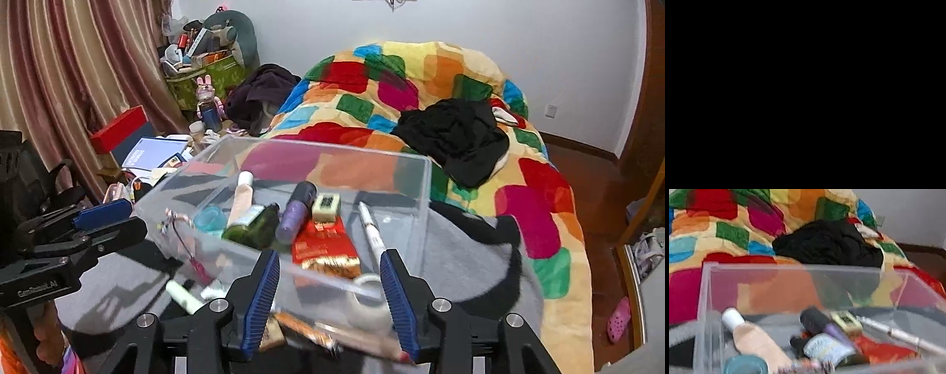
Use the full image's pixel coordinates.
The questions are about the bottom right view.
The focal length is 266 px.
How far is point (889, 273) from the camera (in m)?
0.320
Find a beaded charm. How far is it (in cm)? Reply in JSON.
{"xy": [804, 370], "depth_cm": 15.8}
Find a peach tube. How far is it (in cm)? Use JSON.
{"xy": [756, 339], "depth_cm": 26.2}
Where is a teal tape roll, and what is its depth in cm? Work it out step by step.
Pixel: (746, 368)
Edge pixels: (723, 368), (767, 365)
Span in pixels = sqrt((767 - 723)^2 + (368 - 365)^2) = 44 px
Real span: about 3.8 cm
Distance from the camera = focal length * real span / span in pixels = 266 * 3.8 / 44 = 23.0 cm
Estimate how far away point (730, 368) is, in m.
0.218
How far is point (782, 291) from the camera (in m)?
0.296
